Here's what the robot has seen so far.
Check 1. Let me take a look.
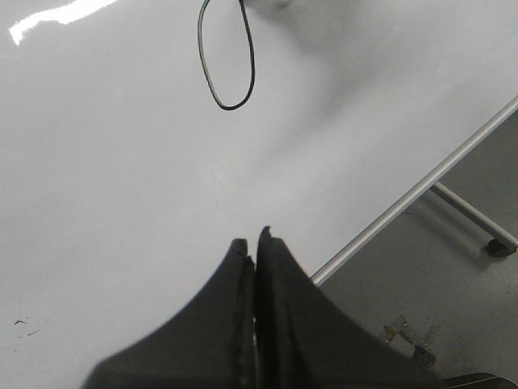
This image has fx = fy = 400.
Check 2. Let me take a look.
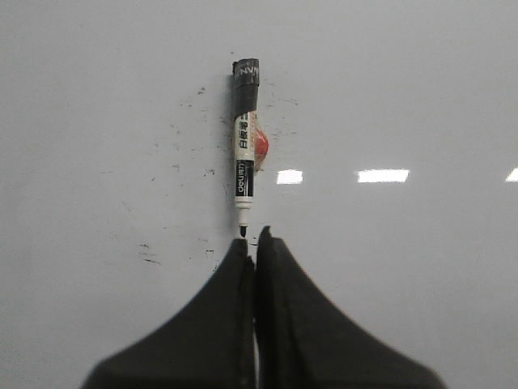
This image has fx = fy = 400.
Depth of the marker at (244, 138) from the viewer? Close to 303 mm.
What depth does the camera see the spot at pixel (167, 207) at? Looks like 328 mm.
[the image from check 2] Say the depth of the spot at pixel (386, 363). About 64 mm from the camera.
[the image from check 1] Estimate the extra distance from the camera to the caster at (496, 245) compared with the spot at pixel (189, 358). 1201 mm farther.
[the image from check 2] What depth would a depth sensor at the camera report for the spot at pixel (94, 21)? Looks like 353 mm.
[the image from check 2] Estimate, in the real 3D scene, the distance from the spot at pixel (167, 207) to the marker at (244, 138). Roughly 89 mm.
